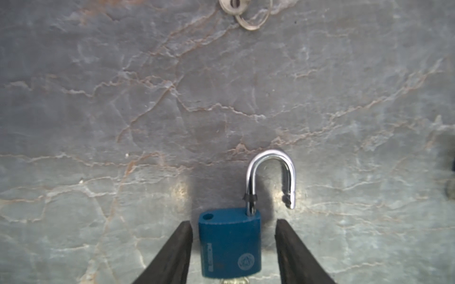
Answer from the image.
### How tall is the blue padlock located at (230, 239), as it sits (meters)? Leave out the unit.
0.018

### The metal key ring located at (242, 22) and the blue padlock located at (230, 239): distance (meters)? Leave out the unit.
0.114

